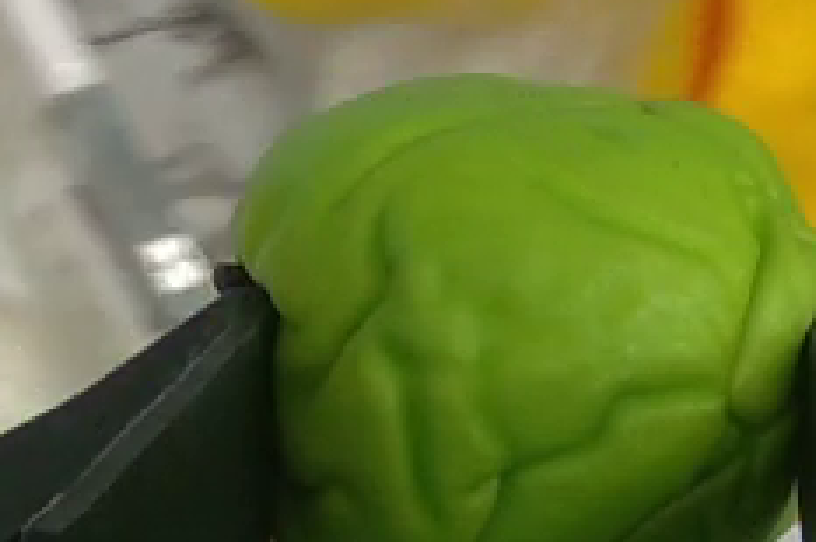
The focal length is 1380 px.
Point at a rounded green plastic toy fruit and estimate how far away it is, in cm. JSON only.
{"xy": [548, 295], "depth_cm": 12.4}
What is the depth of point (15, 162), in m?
0.347
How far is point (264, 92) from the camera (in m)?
0.407
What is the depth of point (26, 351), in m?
0.340
